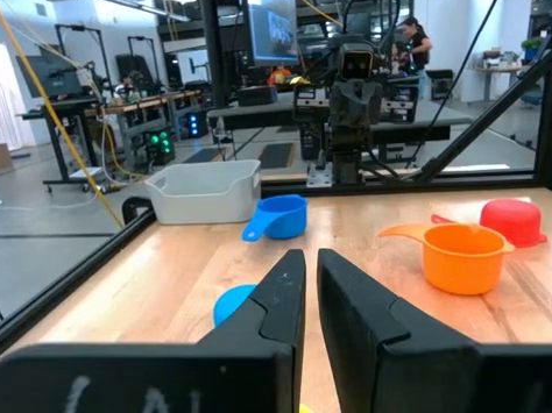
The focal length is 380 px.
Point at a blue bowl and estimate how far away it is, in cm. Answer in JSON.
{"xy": [234, 294], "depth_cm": 37.1}
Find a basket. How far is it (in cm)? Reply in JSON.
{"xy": [193, 185], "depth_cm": 77.2}
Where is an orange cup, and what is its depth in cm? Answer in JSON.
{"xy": [471, 269], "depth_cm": 38.3}
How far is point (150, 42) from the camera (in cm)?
535.8
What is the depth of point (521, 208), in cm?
48.8
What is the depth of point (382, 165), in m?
0.770
